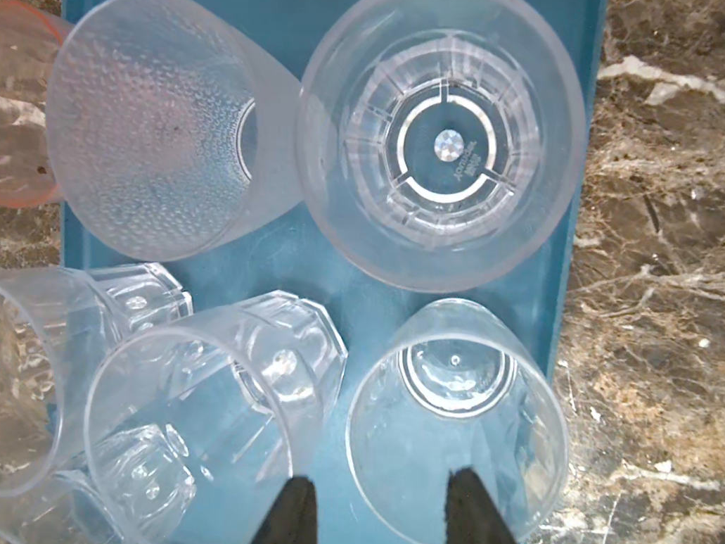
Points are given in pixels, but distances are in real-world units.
Tell me how far it is between the spot at pixel x=63, y=298 and the spot at pixel x=628, y=464. ~10.3 inches
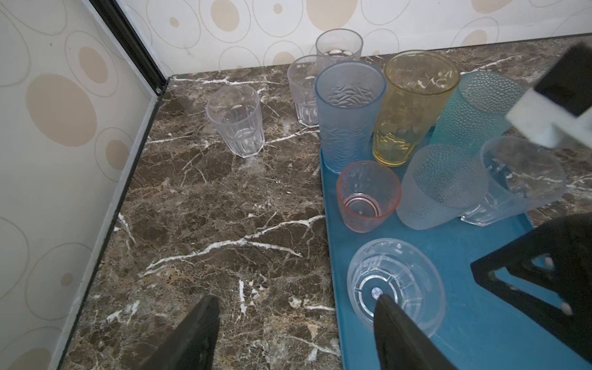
Tell me how far it is between the spot at pixel x=168, y=252 and the spot at pixel x=37, y=255. ~6.8 inches
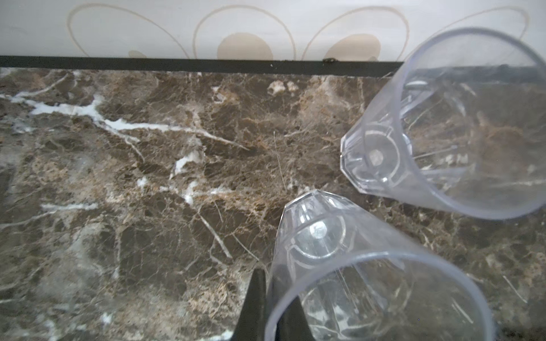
Tell me how far it is between the spot at pixel x=362, y=41 and the spot at pixel x=101, y=309. ~12.6 inches
